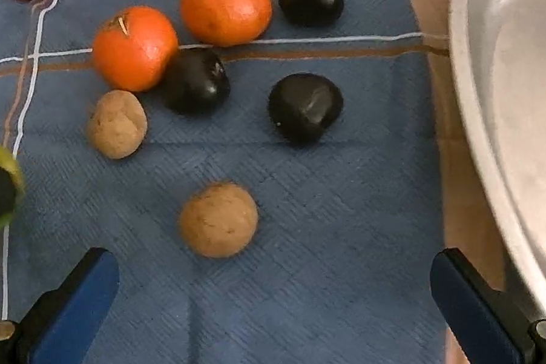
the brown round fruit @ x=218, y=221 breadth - 2.7 cm
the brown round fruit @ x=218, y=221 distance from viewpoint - 11.4 cm
